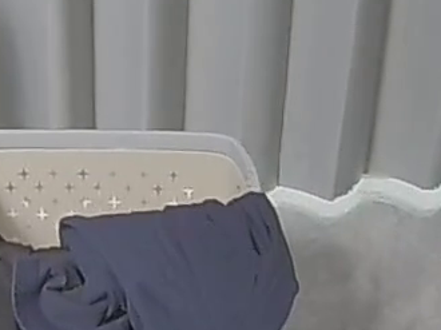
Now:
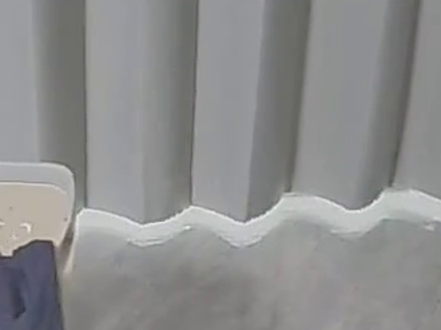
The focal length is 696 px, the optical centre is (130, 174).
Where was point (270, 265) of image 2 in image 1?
[359, 238]
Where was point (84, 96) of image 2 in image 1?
[186, 82]
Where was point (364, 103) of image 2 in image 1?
[439, 90]
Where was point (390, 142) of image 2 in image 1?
out of view
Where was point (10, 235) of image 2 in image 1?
[170, 201]
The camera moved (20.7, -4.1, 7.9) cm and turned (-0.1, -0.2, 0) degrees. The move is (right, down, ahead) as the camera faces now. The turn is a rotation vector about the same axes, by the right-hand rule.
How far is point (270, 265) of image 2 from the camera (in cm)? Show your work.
Match in image 1: (359, 238)
Lens distortion: too large to triangulate
Estimated depth ≈ 128.2 cm
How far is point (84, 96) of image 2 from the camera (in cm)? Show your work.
Match in image 1: (186, 82)
Lens distortion: small
Without the rotation = (186, 82) rotated by (0.1, 0.2, 0) degrees = (188, 81)
Disparity in x = 188 - 84 = 104 px
Pixels from centre = 188 - 130 = 58 px
Depth = (focal length × move right - pixels from centre × move ahead) / disparity = (696 × 20.7 - 58 × 7.9) / 104 = (14407.2 - 458.2) / 104 = 13949 / 104 = 134.1 cm
